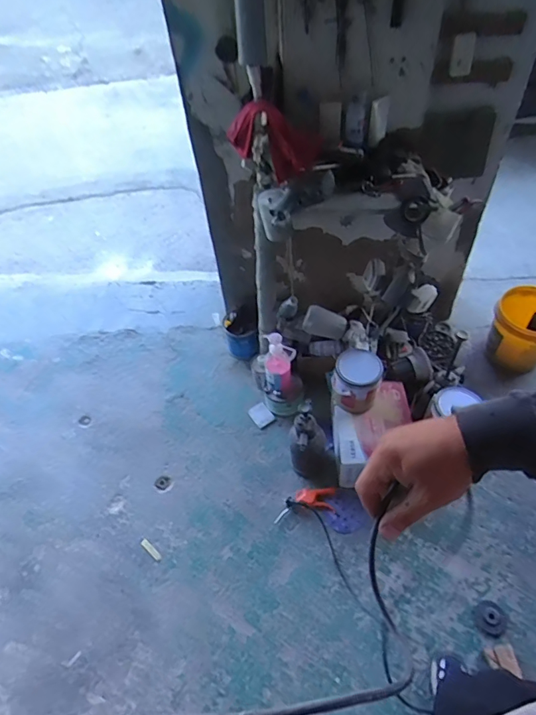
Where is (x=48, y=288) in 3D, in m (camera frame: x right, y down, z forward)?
(-1.178, -0.370, 2.427)

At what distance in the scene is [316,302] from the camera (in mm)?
1751

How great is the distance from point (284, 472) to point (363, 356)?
20.09 inches

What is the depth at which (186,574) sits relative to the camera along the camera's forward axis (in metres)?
1.41

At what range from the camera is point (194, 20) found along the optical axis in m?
1.22

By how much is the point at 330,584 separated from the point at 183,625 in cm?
45.1

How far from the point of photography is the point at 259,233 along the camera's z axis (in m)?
1.39

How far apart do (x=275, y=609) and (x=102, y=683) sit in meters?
0.51

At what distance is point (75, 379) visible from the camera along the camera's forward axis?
6.422ft

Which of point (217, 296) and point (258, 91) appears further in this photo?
point (217, 296)

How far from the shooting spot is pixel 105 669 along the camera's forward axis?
4.138 feet

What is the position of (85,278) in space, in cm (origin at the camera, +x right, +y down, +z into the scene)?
(-100.8, -43.7, 249.5)

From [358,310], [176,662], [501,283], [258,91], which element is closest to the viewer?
[258,91]

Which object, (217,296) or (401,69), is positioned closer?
(401,69)

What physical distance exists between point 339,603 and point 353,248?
114.8 centimetres

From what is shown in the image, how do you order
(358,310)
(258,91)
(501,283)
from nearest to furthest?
(258,91)
(358,310)
(501,283)

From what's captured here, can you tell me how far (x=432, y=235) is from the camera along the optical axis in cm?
123.9

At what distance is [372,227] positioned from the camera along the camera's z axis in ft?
4.78

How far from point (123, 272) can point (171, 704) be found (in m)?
2.00

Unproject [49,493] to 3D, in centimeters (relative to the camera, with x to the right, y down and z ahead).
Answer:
(-78.4, 48.9, 162.4)

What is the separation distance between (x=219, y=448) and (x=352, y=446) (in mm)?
519

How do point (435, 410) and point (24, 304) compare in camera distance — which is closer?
point (435, 410)

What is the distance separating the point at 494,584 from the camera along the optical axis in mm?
1306
